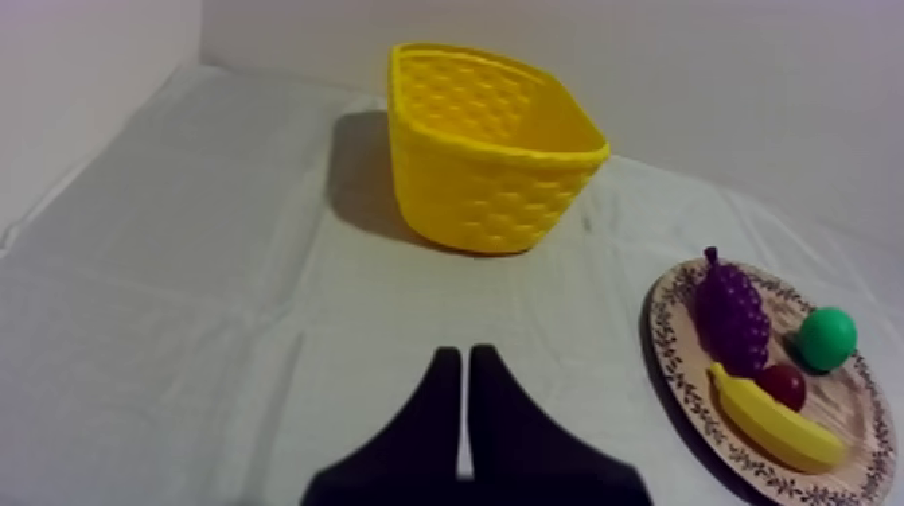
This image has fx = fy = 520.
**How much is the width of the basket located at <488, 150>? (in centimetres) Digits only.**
18.0

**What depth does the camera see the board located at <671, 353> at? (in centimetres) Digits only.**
40.6

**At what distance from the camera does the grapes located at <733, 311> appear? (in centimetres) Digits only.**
41.5

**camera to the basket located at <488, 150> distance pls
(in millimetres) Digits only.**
375

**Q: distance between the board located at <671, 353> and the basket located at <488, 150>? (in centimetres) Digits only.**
22.6

